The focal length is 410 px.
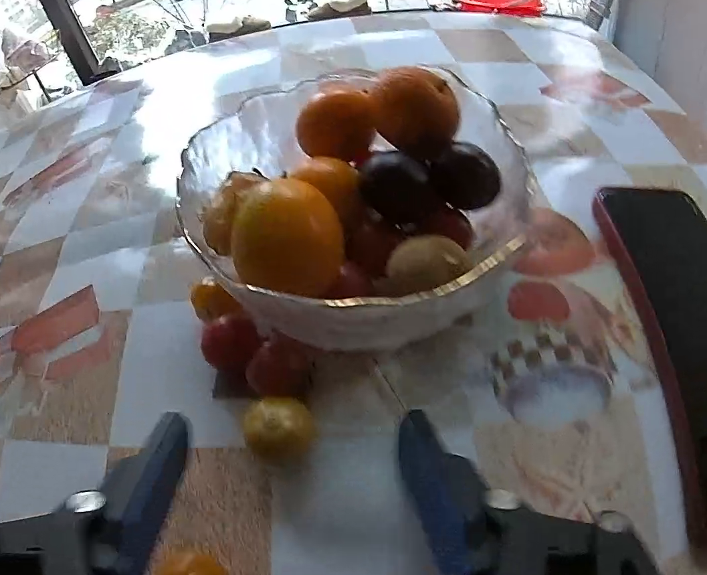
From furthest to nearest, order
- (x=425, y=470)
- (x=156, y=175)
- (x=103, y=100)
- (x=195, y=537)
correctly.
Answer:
(x=103, y=100) > (x=156, y=175) > (x=195, y=537) > (x=425, y=470)

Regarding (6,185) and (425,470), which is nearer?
(425,470)

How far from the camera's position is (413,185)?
0.14 meters

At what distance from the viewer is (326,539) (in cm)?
10.7

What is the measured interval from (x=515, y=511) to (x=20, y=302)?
245 mm

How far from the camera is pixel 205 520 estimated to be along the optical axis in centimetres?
11.1

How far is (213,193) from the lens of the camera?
137 millimetres

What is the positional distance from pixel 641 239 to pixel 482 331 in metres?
0.09

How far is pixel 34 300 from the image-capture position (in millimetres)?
174

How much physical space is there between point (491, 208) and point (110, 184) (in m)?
0.22

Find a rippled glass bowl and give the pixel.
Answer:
(436, 307)

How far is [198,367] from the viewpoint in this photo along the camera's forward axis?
145 mm

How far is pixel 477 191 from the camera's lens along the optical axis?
0.444ft

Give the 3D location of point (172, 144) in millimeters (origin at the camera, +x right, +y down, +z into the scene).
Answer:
(-115, -96, 239)

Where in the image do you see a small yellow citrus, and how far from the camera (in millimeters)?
(279, 426), 110 millimeters

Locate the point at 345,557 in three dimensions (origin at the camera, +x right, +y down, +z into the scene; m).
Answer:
(0.000, 0.079, 0.103)

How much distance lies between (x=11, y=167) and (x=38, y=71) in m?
1.39

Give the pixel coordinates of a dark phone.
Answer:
[703, 354]

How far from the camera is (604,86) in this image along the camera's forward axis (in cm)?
24.7

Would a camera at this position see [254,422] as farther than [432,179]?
No
